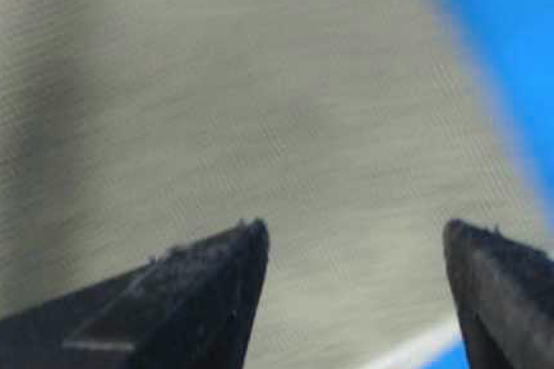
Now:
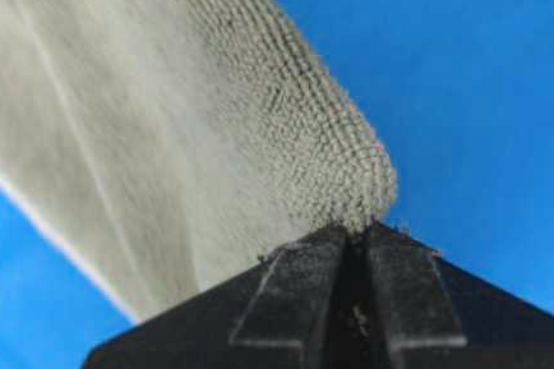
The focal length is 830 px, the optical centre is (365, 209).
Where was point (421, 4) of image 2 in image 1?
out of view
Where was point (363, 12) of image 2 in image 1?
out of view
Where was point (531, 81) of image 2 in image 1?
out of view
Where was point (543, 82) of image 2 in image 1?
out of view
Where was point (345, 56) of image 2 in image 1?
out of view
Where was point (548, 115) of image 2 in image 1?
out of view
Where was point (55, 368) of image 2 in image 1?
out of view
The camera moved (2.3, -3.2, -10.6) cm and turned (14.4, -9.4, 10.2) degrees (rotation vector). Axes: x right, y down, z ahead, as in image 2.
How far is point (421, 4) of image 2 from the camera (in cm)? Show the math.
Match in image 1: out of view, so can't triangulate
Depth ≈ 37.6 cm
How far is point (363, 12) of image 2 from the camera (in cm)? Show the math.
Match in image 1: out of view, so can't triangulate
Depth ≈ 37.7 cm
